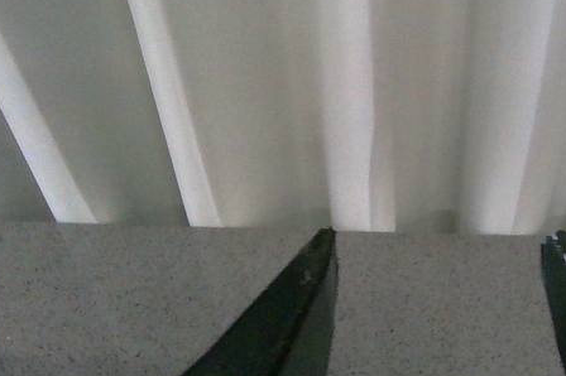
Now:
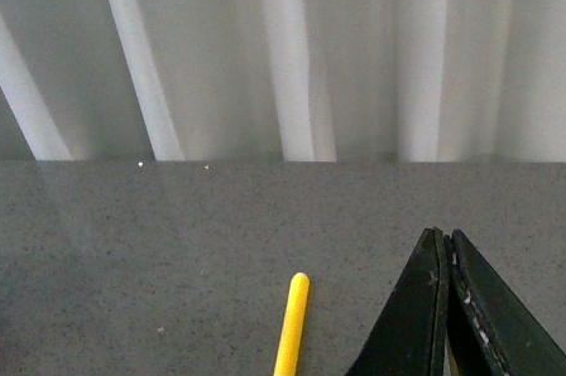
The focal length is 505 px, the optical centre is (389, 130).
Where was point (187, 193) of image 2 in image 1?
[227, 273]
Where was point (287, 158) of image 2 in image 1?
[338, 226]
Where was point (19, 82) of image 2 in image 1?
[38, 142]
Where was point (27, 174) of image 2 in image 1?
[45, 241]
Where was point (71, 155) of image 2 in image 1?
[94, 218]
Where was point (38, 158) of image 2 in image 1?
[58, 219]
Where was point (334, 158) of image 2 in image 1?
[392, 228]
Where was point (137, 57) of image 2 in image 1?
[172, 118]
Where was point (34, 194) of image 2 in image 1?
[53, 270]
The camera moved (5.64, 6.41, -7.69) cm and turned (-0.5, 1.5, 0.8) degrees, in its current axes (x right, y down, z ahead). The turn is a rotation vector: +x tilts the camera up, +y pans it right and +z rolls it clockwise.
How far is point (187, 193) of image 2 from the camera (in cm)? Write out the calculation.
Same point in image 1: (227, 273)
Lens distortion: small
Corrected for the turn = (227, 273) rotated by (0.5, -1.5, -0.8) degrees = (215, 272)
Shift in y = 272 - 193 = 79 px
Pixels from centre = 272 - 130 = 142 px
Depth = (focal length × move down - pixels from centre × move ahead) / shift = (505 × 6.41 - 142 × (-7.69)) / 79 = (3237.05 - (-1091.98)) / 79 = 4329.03 / 79 = 54.8 cm
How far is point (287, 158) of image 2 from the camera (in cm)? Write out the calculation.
Same point in image 1: (338, 226)
Lens distortion: small
Corrected for the turn = (338, 226) rotated by (0.5, -1.5, -0.8) degrees = (326, 223)
Shift in y = 223 - 158 = 65 px
Pixels from centre = 223 - 130 = 93 px
Depth = (focal length × move down - pixels from centre × move ahead) / shift = (505 × 6.41 - 93 × (-7.69)) / 65 = (3237.05 - (-715.17)) / 65 = 3952.22 / 65 = 60.8 cm
